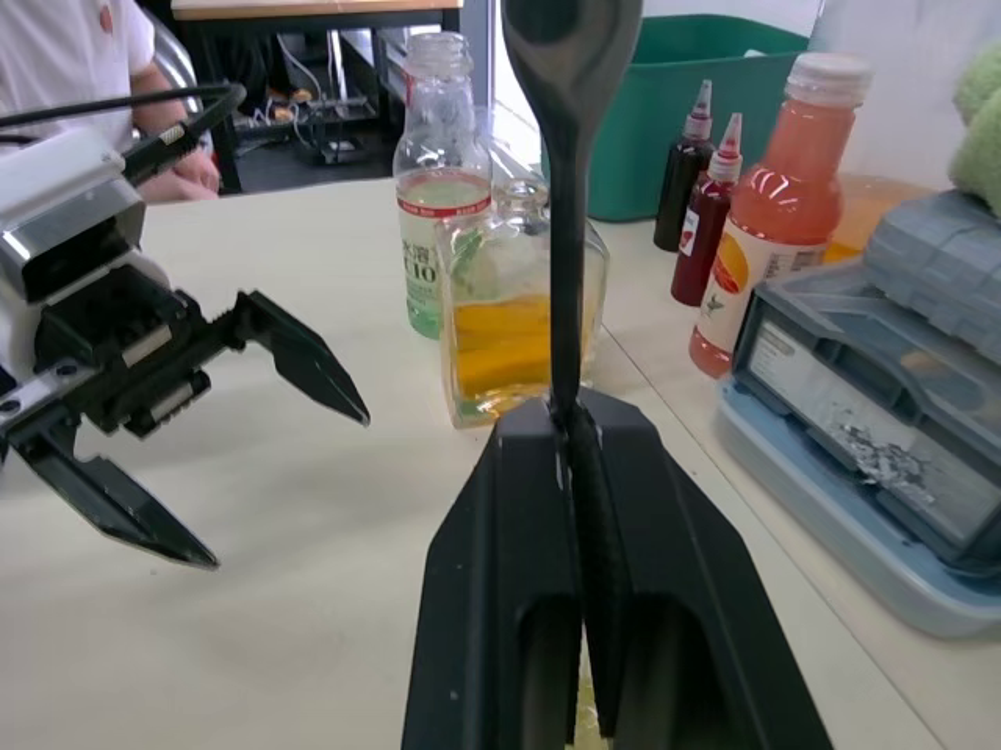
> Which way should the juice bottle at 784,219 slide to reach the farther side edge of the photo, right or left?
Left.
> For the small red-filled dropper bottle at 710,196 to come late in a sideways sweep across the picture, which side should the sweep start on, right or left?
Left.
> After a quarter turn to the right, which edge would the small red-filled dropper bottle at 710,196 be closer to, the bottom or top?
Bottom.
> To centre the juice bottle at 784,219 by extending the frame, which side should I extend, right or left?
Right.
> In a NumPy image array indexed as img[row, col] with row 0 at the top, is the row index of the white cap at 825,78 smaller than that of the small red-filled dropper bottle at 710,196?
Yes.
